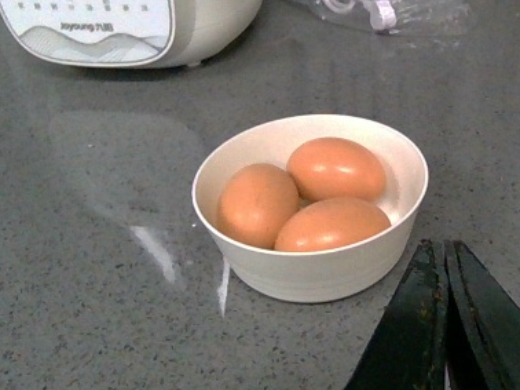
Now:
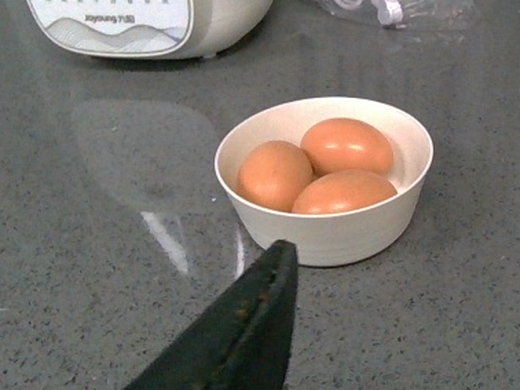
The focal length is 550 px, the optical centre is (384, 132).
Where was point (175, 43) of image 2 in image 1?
[156, 52]
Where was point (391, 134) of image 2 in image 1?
[383, 155]
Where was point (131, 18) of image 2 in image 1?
[109, 26]
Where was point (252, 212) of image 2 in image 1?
[232, 248]
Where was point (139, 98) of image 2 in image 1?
[118, 111]
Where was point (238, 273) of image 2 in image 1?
[218, 310]
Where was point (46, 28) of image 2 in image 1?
[19, 36]
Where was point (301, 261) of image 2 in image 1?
[287, 298]
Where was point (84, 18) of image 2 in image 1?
[59, 26]
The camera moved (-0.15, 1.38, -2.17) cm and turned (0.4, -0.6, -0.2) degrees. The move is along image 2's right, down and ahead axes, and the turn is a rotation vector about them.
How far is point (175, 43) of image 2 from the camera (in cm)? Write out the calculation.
Match in image 1: (156, 52)
Lens distortion: small
Without the rotation = (156, 52) rotated by (-0.4, 0.6, 0.2) degrees = (163, 55)
Shift in x = 163 - 175 = -12 px
Pixels from centre = 163 - 384 = -221 px
Depth = (focal length × move right - pixels from centre × move ahead) / shift = (550 × (-0.15) - (-221) × (-2.17)) / (-12) = (-82.5 - 479.57) / (-12) = -562.07 / (-12) = 46.8 cm
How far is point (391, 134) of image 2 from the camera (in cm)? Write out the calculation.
Match in image 1: (383, 155)
Lens distortion: small
Without the rotation = (383, 155) rotated by (-0.4, 0.6, 0.2) degrees = (389, 159)
Shift in y = 159 - 134 = 25 px
Pixels from centre = 159 - 132 = 27 px
Depth = (focal length × move down - pixels from centre × move ahead) / shift = (550 × 1.38 - 27 × (-2.17)) / 25 = (759 - (-58.59)) / 25 = 817.59 / 25 = 32.7 cm
